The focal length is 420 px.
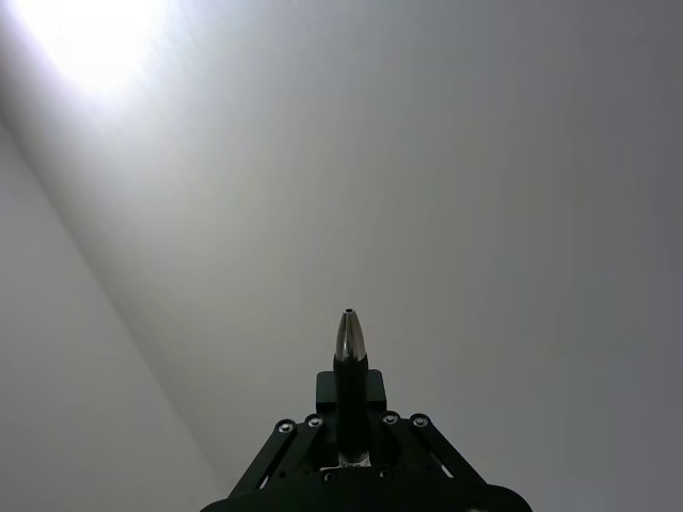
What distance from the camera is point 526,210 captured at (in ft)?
1.025

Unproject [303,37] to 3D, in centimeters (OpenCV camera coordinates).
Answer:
(-3.3, -20.0, 38.2)

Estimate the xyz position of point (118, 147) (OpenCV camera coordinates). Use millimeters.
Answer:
(-336, -166, 635)

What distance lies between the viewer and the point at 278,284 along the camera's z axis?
517 millimetres

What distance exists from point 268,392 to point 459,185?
0.422 metres

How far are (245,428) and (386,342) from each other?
37.7 cm

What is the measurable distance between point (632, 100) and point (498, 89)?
0.268 feet

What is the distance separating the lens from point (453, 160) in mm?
333

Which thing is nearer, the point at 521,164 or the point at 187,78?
the point at 521,164

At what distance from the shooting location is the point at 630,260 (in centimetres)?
28.6

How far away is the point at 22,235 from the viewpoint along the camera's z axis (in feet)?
2.554

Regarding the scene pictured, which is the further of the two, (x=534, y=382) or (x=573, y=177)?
(x=534, y=382)

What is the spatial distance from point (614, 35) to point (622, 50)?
0.010 metres

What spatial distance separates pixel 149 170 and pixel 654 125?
58.5 centimetres

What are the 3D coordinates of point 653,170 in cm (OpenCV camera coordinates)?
(19.4, -5.3, 25.7)

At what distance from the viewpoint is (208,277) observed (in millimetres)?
607

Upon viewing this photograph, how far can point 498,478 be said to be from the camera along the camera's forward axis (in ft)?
1.338

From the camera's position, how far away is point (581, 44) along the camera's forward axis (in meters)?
0.258

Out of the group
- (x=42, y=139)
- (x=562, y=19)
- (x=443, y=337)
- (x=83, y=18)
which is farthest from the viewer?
(x=42, y=139)

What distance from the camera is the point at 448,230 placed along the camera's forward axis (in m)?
0.355

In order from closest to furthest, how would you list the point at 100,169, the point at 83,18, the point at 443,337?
the point at 443,337 → the point at 83,18 → the point at 100,169

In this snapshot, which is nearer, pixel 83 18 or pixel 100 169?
pixel 83 18

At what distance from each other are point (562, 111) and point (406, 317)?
22.3 cm
